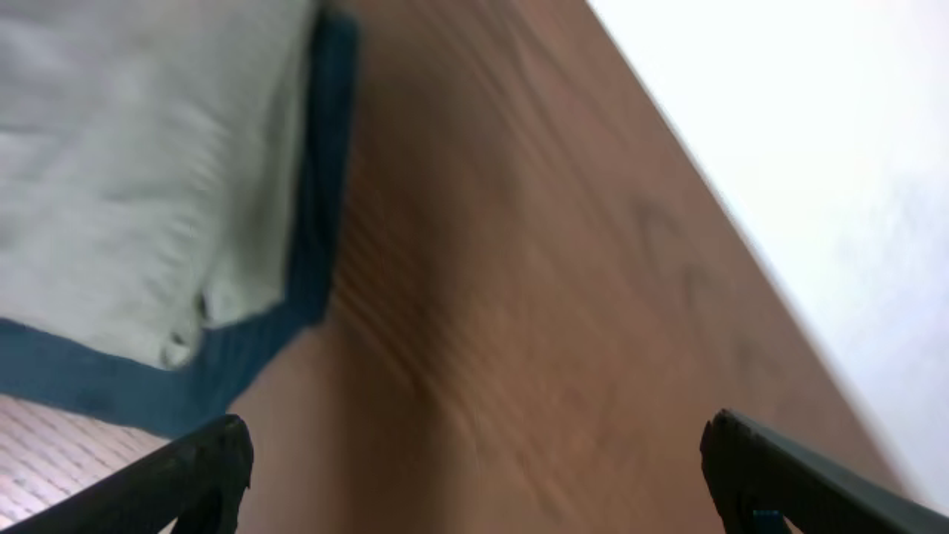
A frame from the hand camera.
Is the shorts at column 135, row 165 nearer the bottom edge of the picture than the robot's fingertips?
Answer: No
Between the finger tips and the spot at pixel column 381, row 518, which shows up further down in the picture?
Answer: The spot at pixel column 381, row 518
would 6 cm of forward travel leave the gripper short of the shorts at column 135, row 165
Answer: Yes
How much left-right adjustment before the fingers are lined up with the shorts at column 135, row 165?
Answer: 137 mm left
